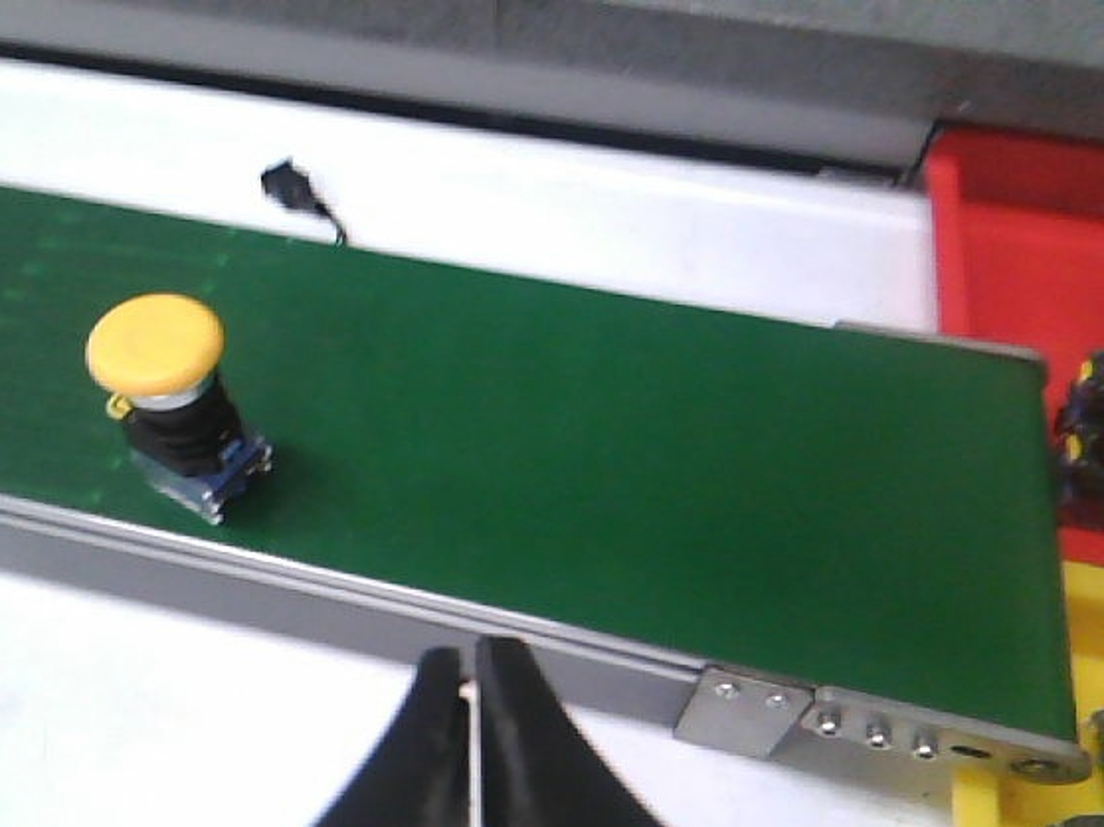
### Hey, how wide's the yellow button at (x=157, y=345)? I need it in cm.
3.6 centimeters

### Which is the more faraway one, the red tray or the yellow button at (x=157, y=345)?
The red tray

